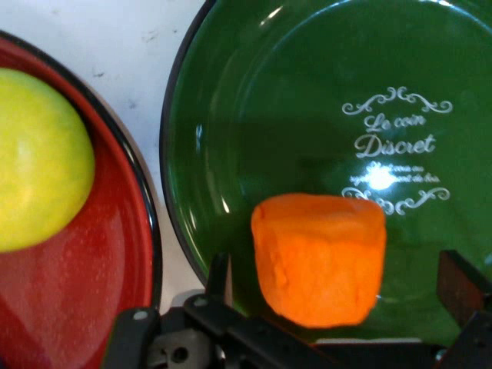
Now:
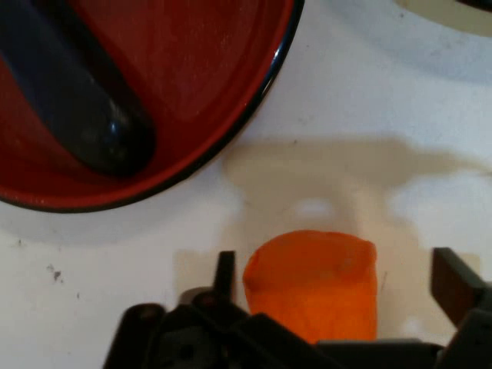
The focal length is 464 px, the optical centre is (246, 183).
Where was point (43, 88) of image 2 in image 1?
out of view
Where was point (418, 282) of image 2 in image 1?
out of view
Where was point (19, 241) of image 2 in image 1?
out of view
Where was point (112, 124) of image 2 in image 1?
out of view
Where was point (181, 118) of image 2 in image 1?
out of view
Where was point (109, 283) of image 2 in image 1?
out of view
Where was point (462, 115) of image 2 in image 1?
out of view
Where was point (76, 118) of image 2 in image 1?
out of view
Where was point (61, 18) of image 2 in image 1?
out of view
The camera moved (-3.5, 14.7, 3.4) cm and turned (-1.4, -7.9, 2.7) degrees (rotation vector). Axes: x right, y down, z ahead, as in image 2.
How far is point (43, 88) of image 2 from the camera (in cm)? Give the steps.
In image 1: out of view, so can't triangulate
Depth ≈ 22.2 cm
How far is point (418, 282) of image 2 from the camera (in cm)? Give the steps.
In image 1: out of view, so can't triangulate
Depth ≈ 22.5 cm
